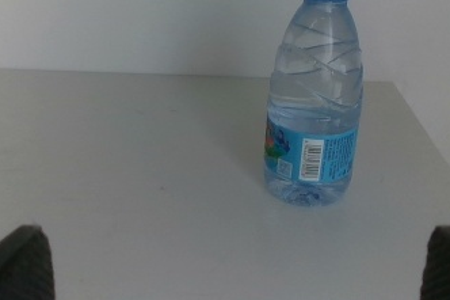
To come at the bottle at pixel (315, 84) from its side facing the gripper, should you approach it from its left or right, in the camera's view?
Answer: Left.
Holding the gripper still, which way must the bottle at pixel (315, 84) be shifted, left or right as the camera sees it, to end up at the gripper?
Answer: Left.
